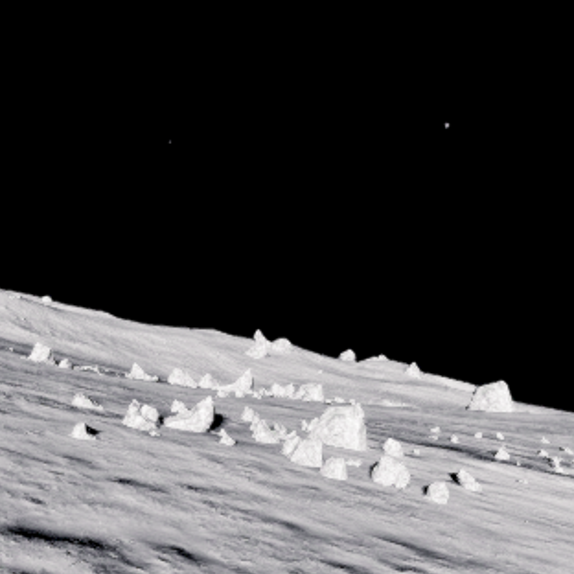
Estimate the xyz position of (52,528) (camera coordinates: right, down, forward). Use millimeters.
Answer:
(-2866, 2904, 6978)

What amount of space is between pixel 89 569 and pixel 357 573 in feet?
11.6

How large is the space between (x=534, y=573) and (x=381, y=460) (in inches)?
172

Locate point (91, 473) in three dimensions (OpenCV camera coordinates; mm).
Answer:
(-3355, 3127, 9767)

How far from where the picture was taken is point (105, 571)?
6208mm

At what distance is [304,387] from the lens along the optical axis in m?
42.3

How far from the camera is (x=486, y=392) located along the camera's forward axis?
52.1m

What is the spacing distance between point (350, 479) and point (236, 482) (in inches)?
129

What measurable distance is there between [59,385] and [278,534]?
14062 mm

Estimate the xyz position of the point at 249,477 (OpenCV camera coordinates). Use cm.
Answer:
(-87, 373, 1202)

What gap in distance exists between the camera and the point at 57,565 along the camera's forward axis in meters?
6.04

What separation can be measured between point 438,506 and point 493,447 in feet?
35.1

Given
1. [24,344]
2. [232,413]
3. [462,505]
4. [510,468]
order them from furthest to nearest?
[24,344] > [232,413] > [510,468] > [462,505]

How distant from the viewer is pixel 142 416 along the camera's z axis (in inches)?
590

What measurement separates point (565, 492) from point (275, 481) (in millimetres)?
9104

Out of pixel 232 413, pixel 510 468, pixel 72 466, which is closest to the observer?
pixel 72 466

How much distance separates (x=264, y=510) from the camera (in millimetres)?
9935

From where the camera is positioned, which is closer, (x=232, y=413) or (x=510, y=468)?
(x=510, y=468)

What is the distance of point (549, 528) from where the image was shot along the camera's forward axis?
42.5 feet

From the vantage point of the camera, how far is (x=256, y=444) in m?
15.5

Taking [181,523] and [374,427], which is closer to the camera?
[181,523]

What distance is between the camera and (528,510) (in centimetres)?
1426

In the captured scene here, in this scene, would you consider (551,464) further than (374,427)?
No
